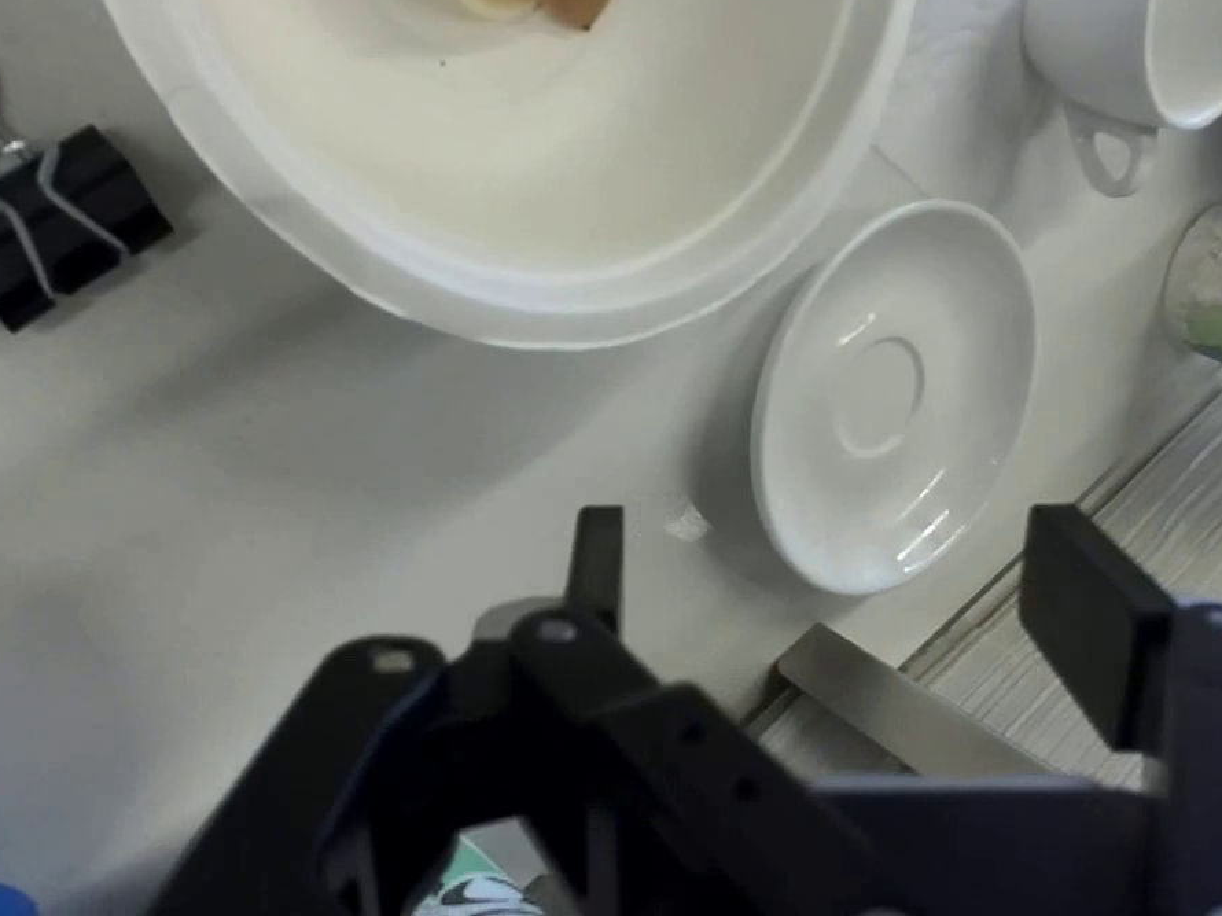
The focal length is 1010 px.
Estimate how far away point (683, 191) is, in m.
0.202
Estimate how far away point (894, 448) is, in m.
0.311
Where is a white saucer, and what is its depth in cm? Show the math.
Position in the image: (894, 392)
Edges: (807, 578), (981, 211)
Size in pixels = sqrt((981 - 807)**2 + (578 - 211)**2) = 406 px
Physical size ~ 11.6 cm
Distance from the camera = focal length * physical size / size in pixels = 1010 * 11.6 / 406 = 28.9 cm
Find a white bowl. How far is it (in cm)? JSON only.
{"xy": [540, 179], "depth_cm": 21.0}
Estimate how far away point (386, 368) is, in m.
0.217
